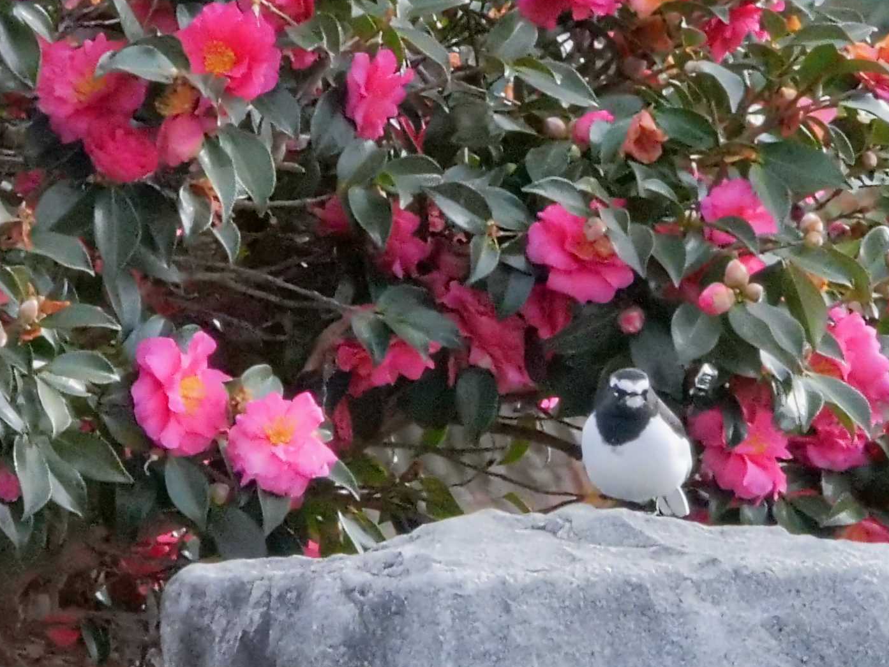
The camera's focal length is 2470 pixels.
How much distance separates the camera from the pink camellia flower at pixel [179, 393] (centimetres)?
Approx. 155.6 centimetres
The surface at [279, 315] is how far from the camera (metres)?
Approx. 1.774 metres
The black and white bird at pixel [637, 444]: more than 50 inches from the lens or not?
Yes
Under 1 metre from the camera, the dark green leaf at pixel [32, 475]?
No
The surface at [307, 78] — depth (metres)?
Approx. 1.615 metres
